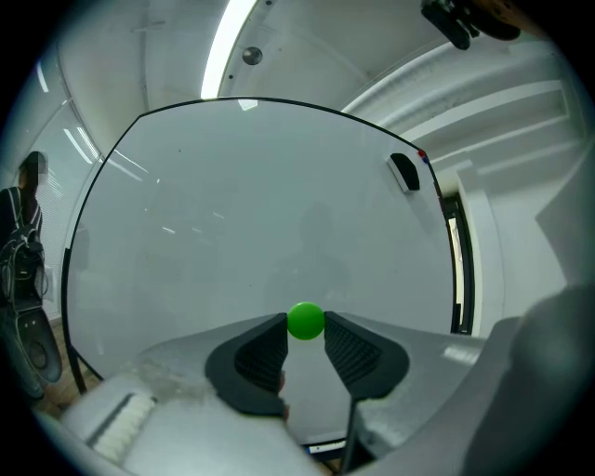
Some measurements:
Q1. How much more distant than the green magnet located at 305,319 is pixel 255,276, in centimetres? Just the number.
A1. 10.7

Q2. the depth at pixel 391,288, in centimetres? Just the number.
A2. 23.7

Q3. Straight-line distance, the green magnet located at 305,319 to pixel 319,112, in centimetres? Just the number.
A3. 51.4

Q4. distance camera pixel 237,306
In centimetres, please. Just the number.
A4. 19.1

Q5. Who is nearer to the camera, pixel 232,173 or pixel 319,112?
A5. pixel 232,173

